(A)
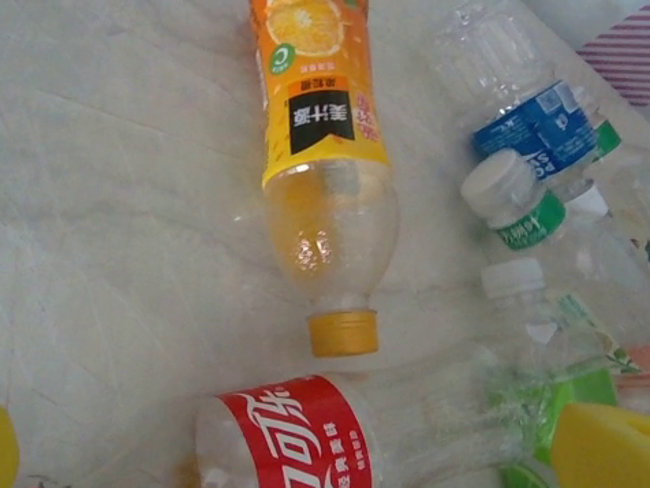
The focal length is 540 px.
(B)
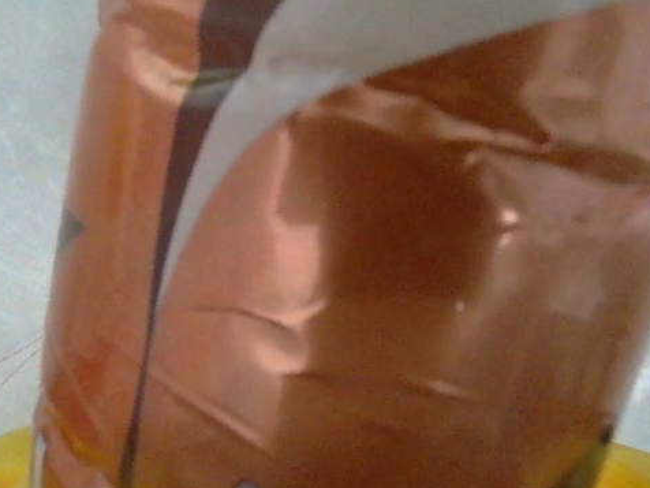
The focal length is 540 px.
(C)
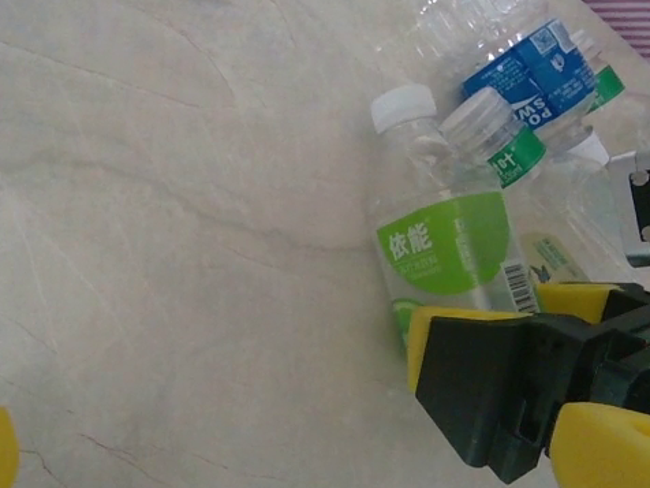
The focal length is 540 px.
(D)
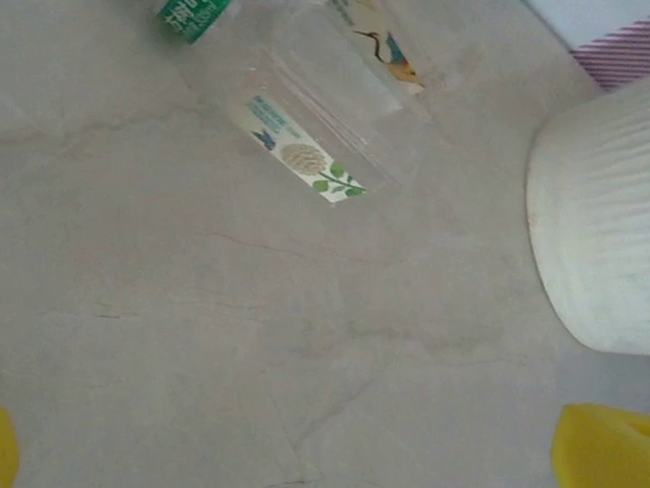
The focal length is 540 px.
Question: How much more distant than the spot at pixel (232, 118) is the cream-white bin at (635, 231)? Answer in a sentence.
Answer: Measured from the camera, the cream-white bin at (635, 231) sits behind the spot at pixel (232, 118) by 13.2cm.

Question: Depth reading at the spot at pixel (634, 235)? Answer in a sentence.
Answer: The spot at pixel (634, 235) has a depth from the camera of 38.6cm.

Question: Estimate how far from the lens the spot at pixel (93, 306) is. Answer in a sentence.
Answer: The spot at pixel (93, 306) lies at roughly 20.5cm from the camera.

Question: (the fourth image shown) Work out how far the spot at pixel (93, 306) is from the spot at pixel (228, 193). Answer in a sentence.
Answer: The vector from the spot at pixel (93, 306) to the spot at pixel (228, 193) has a length of 8.3cm.

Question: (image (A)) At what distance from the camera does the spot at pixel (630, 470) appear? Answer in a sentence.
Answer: The camera depth at the spot at pixel (630, 470) is 7.9cm.

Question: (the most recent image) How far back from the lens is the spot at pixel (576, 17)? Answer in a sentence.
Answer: The spot at pixel (576, 17) sits 52.3cm from the camera.

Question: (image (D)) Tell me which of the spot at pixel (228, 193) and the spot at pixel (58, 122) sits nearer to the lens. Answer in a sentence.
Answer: In the comparison between the spot at pixel (228, 193) and the spot at pixel (58, 122), the closer to the camera is the spot at pixel (58, 122).

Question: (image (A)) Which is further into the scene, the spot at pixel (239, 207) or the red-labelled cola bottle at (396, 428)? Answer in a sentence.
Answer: Of the spot at pixel (239, 207) and the red-labelled cola bottle at (396, 428), the camera is farther from the spot at pixel (239, 207).

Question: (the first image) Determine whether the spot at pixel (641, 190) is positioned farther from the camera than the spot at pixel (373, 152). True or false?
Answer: True

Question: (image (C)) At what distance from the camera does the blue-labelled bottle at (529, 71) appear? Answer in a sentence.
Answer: Measured from the camera, the blue-labelled bottle at (529, 71) is 30.3cm away.

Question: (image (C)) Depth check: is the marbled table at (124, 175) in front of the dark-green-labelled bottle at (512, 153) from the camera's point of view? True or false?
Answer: True

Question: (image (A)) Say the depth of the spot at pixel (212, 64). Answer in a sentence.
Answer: Looking through the camera, the spot at pixel (212, 64) is about 28.6cm away.

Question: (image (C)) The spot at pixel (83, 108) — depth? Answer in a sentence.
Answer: From the lens, the spot at pixel (83, 108) is about 22.9cm away.

